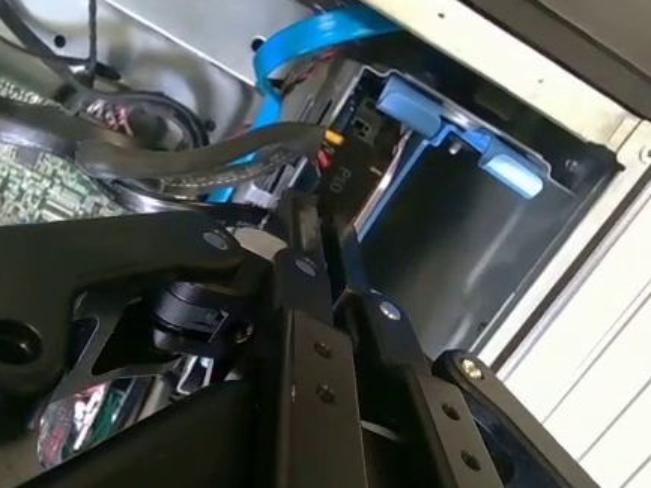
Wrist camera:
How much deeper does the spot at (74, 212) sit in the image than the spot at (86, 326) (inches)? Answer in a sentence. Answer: The extra depth of the spot at (74, 212) over the spot at (86, 326) is 8.1 in.
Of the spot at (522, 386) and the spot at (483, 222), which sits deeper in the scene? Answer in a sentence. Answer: Looking at the spot at (522, 386) and the spot at (483, 222), the one further back is the spot at (522, 386).
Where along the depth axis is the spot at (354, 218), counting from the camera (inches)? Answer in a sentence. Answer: From the lens, the spot at (354, 218) is about 6.8 in away.
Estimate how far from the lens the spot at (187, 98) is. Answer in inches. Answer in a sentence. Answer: The distance from the camera to the spot at (187, 98) is 11.6 in.
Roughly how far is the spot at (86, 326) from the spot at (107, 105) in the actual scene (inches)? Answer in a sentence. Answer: Between the spot at (86, 326) and the spot at (107, 105), the distance is 8.4 in.
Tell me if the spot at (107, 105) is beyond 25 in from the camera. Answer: No
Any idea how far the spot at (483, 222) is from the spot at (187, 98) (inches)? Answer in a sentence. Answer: The straight-line distance between the spot at (483, 222) and the spot at (187, 98) is 6.4 in.
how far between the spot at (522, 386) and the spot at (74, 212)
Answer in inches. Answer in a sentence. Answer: The distance separating the spot at (522, 386) and the spot at (74, 212) is roughly 10.7 in.
